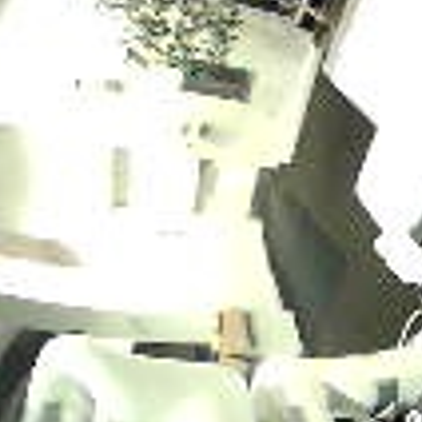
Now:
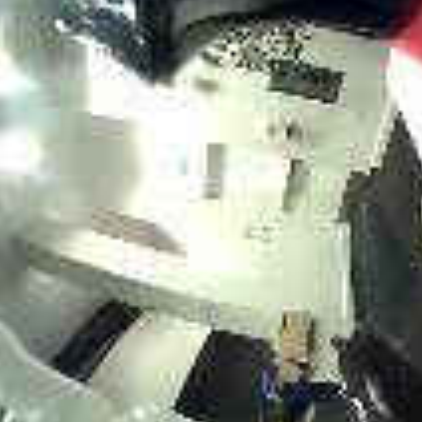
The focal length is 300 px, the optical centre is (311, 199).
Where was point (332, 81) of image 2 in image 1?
[245, 81]
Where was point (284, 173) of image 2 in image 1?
[193, 174]
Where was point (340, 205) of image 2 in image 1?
[250, 202]
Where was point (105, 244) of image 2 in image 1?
[13, 267]
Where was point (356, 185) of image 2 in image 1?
[265, 181]
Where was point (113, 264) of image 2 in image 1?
[26, 288]
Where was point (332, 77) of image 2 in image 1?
[245, 77]
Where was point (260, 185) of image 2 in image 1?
[168, 188]
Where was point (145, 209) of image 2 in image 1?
[46, 225]
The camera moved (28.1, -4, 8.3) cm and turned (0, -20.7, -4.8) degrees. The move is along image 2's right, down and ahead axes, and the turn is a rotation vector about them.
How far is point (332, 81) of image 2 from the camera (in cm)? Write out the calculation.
Match in image 1: (245, 81)
Lens distortion: too large to triangulate
Estimated depth: about 293.6 cm
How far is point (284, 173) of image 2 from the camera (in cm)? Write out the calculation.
Match in image 1: (193, 174)
Lens distortion: too large to triangulate
Estimated depth: about 371.9 cm
